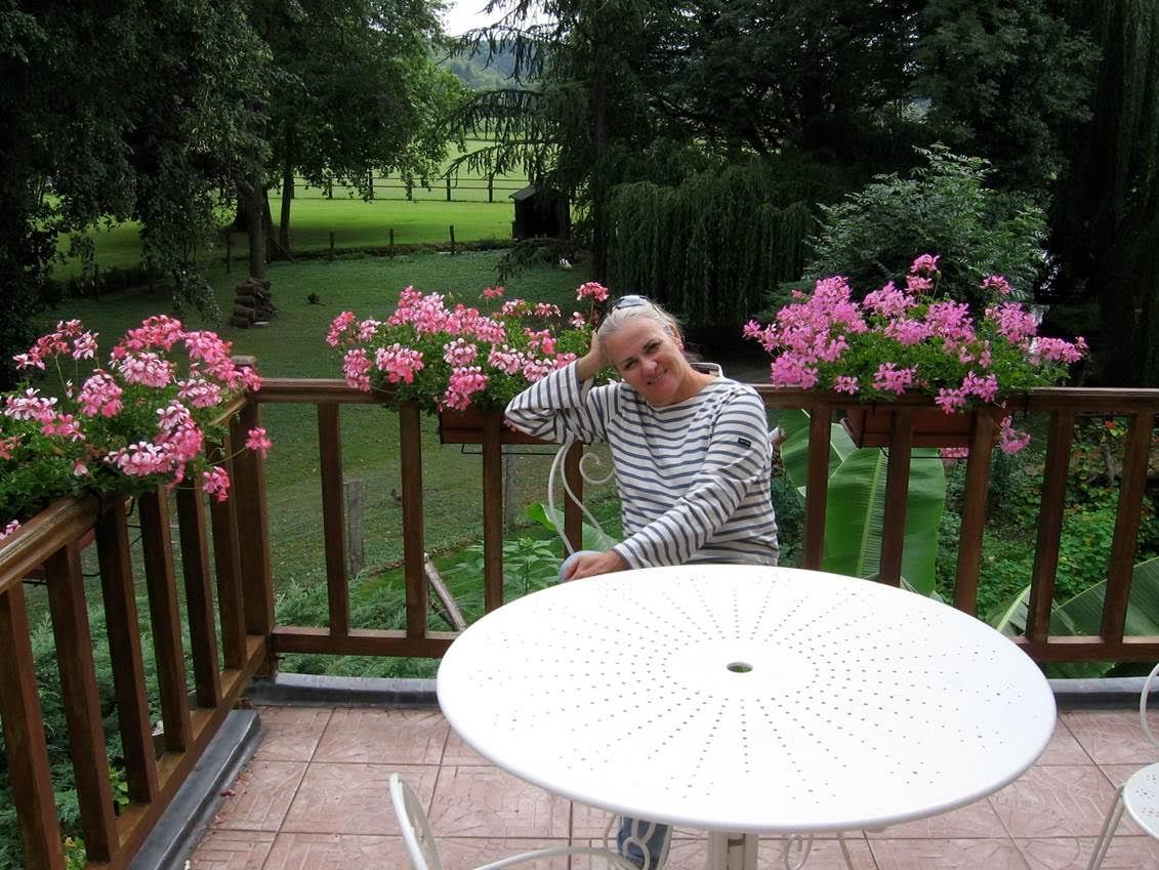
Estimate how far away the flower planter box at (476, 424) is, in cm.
252.5
